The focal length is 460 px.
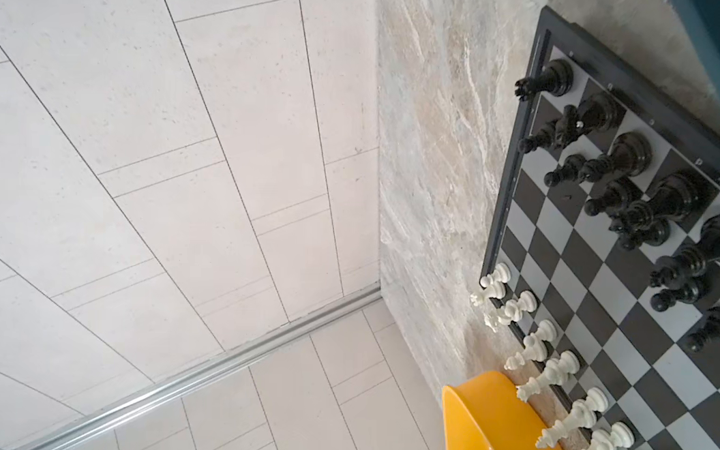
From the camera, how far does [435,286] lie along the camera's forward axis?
2.054 ft

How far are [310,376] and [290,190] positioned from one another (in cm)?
41.5

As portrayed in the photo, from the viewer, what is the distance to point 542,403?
1.408ft

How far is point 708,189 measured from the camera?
17.8 cm

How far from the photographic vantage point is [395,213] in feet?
2.27

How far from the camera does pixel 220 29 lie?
1.619 feet

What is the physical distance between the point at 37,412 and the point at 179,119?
0.59 m

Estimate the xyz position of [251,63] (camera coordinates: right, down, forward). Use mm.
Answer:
(-113, -162, 532)

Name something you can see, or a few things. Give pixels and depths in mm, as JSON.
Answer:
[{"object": "black men", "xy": [673, 196], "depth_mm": 186}, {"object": "board", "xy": [718, 394], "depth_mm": 202}]

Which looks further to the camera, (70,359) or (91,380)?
(91,380)

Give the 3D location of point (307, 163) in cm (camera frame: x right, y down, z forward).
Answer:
(-6.9, -7.8, 67.4)

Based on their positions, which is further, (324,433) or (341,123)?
(324,433)

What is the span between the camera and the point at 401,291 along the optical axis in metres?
0.82

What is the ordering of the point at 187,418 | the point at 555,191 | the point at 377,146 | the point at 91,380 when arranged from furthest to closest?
the point at 187,418 → the point at 91,380 → the point at 377,146 → the point at 555,191

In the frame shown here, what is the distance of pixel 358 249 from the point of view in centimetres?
89.8

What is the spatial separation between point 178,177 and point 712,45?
0.58 meters

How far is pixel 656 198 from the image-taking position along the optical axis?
0.626 feet

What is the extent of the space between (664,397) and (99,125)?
21.56 inches
